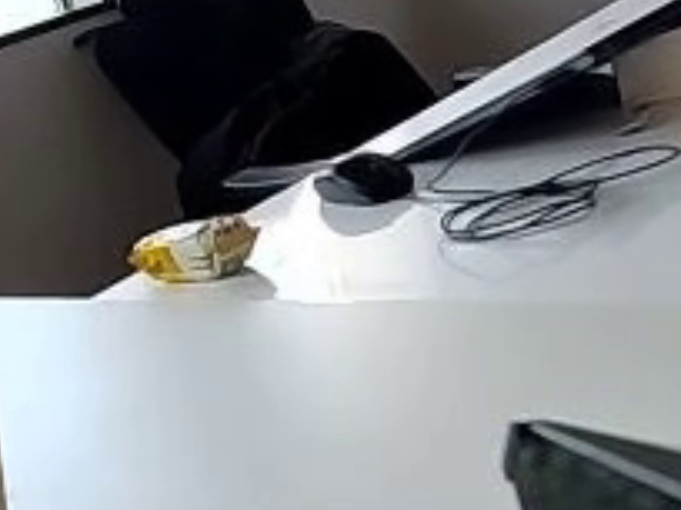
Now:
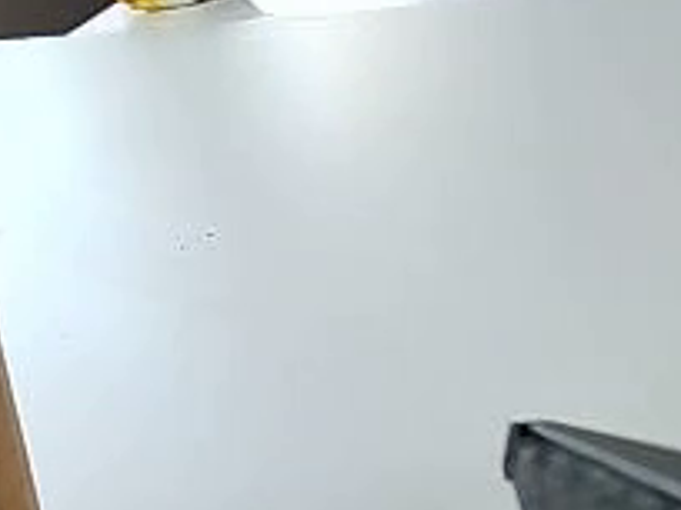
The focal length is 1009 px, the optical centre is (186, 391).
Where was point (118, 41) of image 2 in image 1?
[140, 310]
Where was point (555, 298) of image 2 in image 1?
out of view
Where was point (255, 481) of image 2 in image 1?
out of view
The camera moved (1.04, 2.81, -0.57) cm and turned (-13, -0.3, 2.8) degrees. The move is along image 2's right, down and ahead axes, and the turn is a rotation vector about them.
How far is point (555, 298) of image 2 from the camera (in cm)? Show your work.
Match in image 1: out of view, so can't triangulate
Depth ≈ 32.7 cm
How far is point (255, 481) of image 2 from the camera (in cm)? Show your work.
Match in image 1: out of view, so can't triangulate
Depth ≈ 30.7 cm
